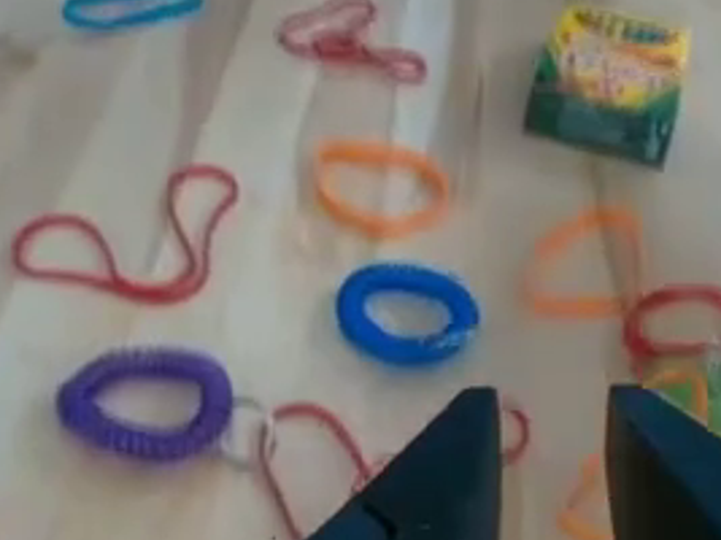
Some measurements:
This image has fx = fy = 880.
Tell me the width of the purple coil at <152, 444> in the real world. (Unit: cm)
5.5cm

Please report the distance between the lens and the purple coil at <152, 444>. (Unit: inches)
10.9in

